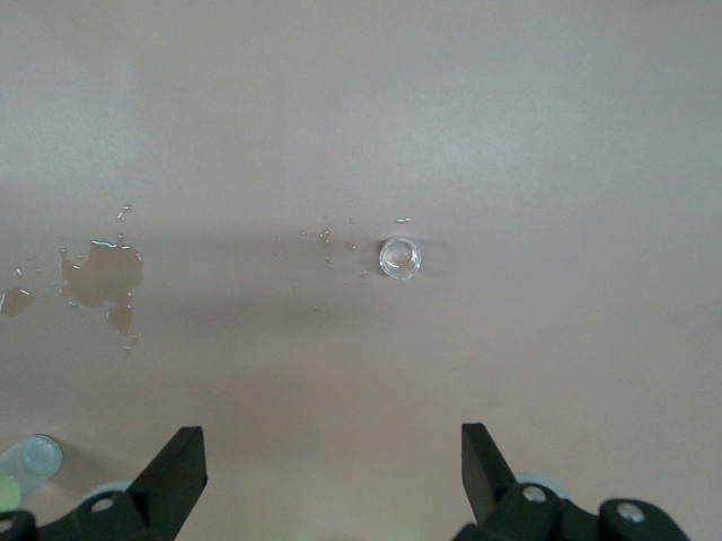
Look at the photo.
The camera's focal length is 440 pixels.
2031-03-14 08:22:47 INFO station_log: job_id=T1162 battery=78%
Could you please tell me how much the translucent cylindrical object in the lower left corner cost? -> I'm sorry, but I can't tell its price from a photo.
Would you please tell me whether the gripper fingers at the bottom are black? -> Yes, they are black.
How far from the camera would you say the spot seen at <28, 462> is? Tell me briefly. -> Roughly 63 cm from the viewpoint.
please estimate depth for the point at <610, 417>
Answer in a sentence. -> I'd estimate 65 cm.
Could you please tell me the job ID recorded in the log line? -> The job ID is T1162.
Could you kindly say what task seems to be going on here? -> Possibly cleaning up spilled liquid, or picking up the small clear object.
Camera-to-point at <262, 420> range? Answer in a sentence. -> It's about 66 cm away.
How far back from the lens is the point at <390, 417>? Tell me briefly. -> Roughly 66 cm.
